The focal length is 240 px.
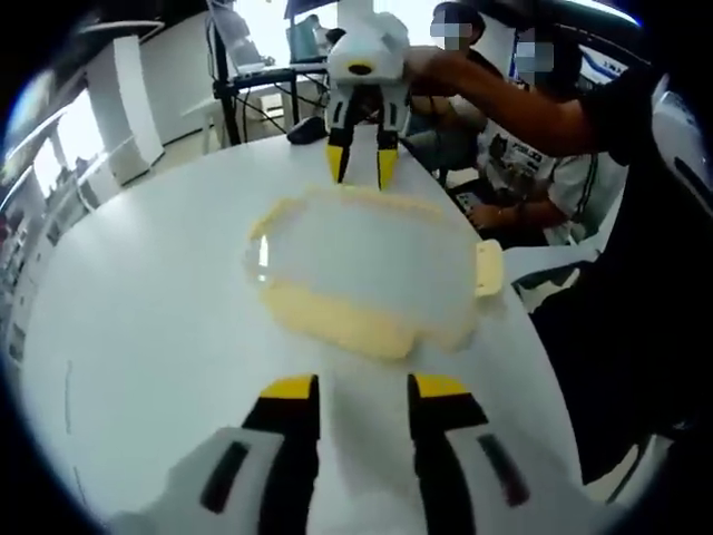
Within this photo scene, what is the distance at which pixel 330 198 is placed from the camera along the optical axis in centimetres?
26.6

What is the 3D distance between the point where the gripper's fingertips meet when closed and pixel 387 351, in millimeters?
40

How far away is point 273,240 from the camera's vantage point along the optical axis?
224mm

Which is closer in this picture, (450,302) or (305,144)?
(450,302)

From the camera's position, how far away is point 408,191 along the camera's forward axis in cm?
27.9

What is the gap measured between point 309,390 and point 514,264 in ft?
1.144

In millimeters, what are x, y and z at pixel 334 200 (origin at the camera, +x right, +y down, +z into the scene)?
(-31, -78, 265)

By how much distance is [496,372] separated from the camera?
143 millimetres

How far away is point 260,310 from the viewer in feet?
0.573

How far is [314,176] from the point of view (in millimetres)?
299

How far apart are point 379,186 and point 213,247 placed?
0.202 metres

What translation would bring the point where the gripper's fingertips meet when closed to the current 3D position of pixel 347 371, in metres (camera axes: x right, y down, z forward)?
(-0.007, 0.021, 0.024)

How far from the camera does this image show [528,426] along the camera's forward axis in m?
0.111

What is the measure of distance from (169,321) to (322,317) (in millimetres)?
151

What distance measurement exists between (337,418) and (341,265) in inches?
4.92

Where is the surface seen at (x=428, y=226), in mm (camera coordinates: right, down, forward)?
(71, -42, 238)

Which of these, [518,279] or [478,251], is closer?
[478,251]

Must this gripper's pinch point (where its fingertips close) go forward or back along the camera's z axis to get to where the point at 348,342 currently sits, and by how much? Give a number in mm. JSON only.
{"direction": "forward", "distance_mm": 37}

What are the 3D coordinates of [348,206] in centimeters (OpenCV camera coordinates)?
(-1.5, -6.7, 25.6)

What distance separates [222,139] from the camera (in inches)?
72.08

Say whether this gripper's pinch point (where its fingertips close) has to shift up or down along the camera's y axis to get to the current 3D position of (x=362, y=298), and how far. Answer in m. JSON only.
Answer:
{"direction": "up", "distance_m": 0.026}

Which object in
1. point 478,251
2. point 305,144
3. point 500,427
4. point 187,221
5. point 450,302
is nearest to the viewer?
point 500,427

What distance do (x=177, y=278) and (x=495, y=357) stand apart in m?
0.306

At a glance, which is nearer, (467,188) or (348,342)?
(348,342)

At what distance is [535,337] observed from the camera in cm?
15.8

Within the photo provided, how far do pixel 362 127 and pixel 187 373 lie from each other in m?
0.507

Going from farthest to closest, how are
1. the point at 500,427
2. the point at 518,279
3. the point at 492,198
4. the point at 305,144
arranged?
the point at 492,198
the point at 305,144
the point at 518,279
the point at 500,427
